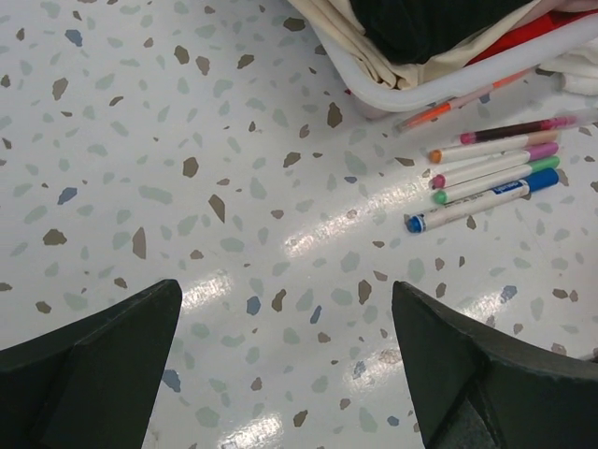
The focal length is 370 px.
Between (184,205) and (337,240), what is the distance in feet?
0.46

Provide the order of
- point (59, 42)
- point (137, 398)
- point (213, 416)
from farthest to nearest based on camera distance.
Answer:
point (59, 42)
point (213, 416)
point (137, 398)

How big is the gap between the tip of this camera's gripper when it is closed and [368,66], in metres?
0.16

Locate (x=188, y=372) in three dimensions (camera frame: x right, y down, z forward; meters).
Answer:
(-0.096, 0.120, 0.299)

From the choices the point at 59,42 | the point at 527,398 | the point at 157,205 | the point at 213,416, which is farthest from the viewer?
the point at 59,42

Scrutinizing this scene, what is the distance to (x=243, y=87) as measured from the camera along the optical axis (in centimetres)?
34.2

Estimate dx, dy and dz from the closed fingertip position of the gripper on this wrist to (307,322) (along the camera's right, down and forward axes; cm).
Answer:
(1.1, 5.6, 16.2)

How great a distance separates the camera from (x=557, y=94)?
1.162 ft

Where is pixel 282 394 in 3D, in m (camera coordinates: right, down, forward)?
(-0.018, 0.138, 0.300)

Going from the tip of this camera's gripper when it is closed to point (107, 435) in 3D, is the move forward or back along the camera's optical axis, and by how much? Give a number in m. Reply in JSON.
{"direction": "back", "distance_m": 0.056}

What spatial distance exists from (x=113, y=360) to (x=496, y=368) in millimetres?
91

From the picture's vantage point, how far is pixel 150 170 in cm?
32.5

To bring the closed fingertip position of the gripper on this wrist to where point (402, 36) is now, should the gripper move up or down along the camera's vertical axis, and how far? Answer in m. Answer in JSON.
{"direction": "up", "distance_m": 0.139}

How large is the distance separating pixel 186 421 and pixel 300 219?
191 millimetres

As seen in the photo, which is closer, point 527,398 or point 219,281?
point 527,398

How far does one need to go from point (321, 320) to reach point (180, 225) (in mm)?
147

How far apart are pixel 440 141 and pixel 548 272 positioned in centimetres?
15.3

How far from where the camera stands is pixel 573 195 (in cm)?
33.8

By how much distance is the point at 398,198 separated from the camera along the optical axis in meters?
0.33

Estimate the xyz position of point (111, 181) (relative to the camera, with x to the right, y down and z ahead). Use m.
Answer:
(-0.172, -0.041, 0.322)

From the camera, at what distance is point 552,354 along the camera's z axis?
0.08 m

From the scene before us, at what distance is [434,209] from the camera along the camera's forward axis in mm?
322

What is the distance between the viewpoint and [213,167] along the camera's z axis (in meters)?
0.33

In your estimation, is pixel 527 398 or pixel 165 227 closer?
pixel 527 398

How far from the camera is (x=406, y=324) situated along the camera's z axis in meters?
0.13

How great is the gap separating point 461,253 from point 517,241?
0.05 m

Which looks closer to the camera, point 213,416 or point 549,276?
point 213,416
